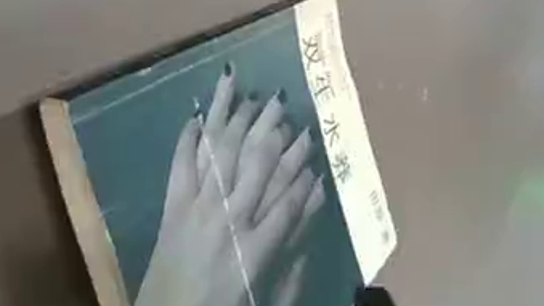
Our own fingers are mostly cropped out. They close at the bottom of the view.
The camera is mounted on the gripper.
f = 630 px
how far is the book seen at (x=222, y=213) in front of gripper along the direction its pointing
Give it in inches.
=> Still 4 in.
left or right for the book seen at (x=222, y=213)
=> Right, judging by the image.
